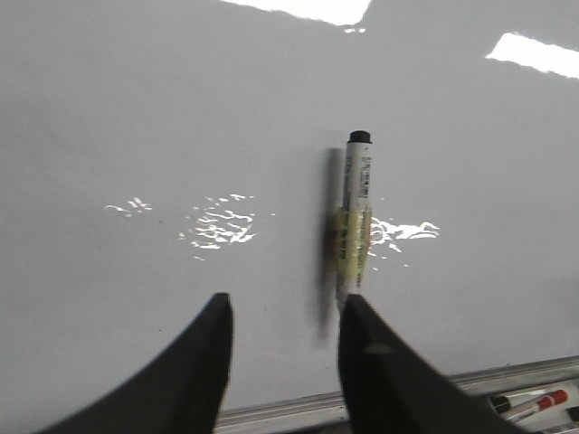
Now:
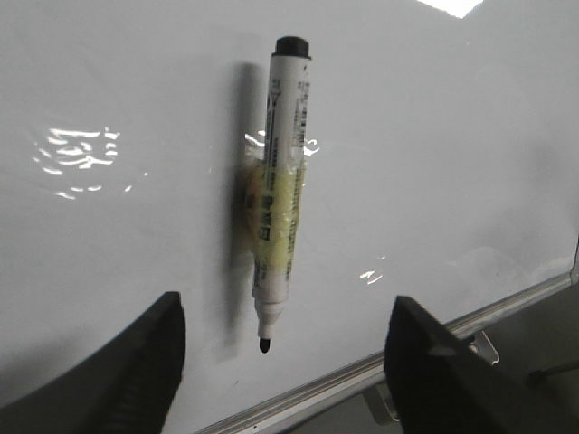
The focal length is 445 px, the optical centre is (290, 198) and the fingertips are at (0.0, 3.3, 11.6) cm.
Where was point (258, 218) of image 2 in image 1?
[338, 245]
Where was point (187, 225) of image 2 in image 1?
[293, 250]
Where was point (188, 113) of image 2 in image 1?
[296, 180]
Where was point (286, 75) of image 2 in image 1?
[354, 154]
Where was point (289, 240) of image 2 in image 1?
[358, 259]
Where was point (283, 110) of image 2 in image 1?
[353, 175]
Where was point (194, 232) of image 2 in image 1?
[298, 255]
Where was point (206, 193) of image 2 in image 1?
[305, 231]
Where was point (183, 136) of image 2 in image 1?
[292, 194]
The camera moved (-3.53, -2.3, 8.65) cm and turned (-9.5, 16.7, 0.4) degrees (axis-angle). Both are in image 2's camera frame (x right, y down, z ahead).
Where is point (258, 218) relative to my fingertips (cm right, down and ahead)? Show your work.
Match in image 1: (338, 245)
Lens distortion: small
With the camera's turn undone = (338, 245) rotated by (9.5, -16.7, -0.4) degrees = (207, 171)
Shift in x = 207 - 258 = -51 px
Pixels from centre = 207 - 290 = -83 px
Depth = (focal length × move right - pixels from centre × move ahead) / shift = (445 × (-3.53) - (-83) × 8.65) / (-51) = (-1570.85 - (-717.95)) / (-51) = -852.9 / (-51) = 16.7 cm
Right of the camera = (x - centre x) × depth / focal length = (258 - 290) × 16.7 / 445 = -1.2 cm
Down from the camera = (y - centre y) × depth / focal length = (218 - 198) × 16.7 / 445 = 0.8 cm
Offset = (right, down, depth) - fingertips = (-1.2, 0.8, 16.7) - (0.0, 3.3, 11.6) = (-1.2, -2.5, 5.1) cm
Between the fingers? no
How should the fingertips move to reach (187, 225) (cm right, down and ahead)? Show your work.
Match in image 1: (293, 250)
Lens distortion: small
With the camera's turn undone = (293, 250) rotated by (9.5, -16.7, -0.4) degrees = (160, 176)
Shift in y = 176 - 225 = -49 px
Pixels from centre = 176 - 198 = -22 px
Depth = (focal length × move down - pixels from centre × move ahead) / shift = (445 × (-2.3) - (-22) × 8.65) / (-49) = (-1023.5 - (-190.3)) / (-49) = -833.2 / (-49) = 17.0 cm
Right of the camera = (x - centre x) × depth / focal length = (187 - 290) × 17.0 / 445 = -3.9 cm
Down from the camera = (y - centre y) × depth / focal length = (225 - 198) × 17.0 / 445 = 1.0 cm
Offset = (right, down, depth) - fingertips = (-3.9, 1.0, 17.0) - (0.0, 3.3, 11.6) = (-3.9, -2.3, 5.4) cm
Between the fingers? no
